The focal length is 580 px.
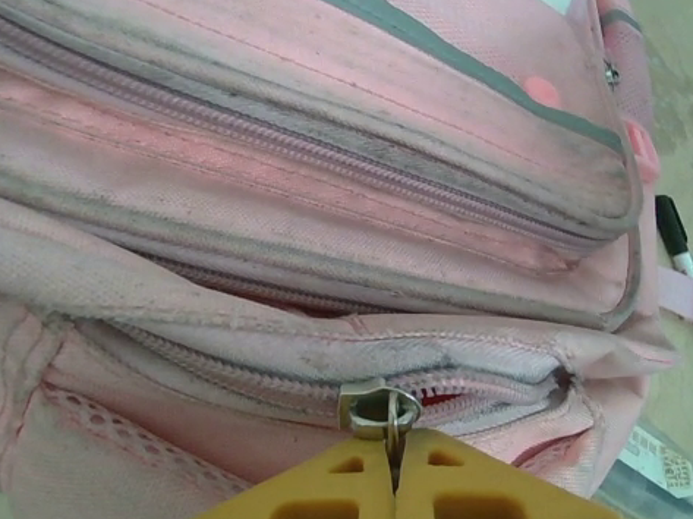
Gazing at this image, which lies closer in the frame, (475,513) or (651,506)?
(475,513)

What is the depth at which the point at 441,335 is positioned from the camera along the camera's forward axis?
0.321ft

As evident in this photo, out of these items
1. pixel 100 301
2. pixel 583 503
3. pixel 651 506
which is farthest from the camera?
pixel 651 506

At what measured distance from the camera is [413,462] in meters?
0.079

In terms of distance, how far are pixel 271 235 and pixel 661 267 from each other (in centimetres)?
33.1

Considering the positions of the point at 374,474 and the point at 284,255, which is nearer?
the point at 374,474

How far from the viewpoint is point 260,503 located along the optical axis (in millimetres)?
71

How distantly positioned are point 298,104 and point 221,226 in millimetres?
26

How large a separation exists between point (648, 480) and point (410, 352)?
0.799 ft

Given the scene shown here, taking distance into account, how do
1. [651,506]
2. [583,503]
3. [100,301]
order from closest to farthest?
[583,503] < [100,301] < [651,506]

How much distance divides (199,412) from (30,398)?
3.0 centimetres

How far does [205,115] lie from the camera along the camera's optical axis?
0.104 meters

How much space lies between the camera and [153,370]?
4.13 inches

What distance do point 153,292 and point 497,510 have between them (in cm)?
6.0

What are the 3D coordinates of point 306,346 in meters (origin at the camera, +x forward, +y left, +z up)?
(0.095, 0.006, -0.014)

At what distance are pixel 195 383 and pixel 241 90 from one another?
53 mm

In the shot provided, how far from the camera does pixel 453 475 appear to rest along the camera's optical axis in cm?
7.5

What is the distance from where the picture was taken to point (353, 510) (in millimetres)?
71

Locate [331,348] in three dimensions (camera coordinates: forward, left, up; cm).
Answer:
(9.5, 0.2, -1.5)

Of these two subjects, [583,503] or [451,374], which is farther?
[451,374]

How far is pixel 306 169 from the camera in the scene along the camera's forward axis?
0.112 metres

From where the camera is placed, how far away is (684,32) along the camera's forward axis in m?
0.480

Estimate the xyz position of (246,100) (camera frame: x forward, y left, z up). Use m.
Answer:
(0.103, 0.017, 0.028)
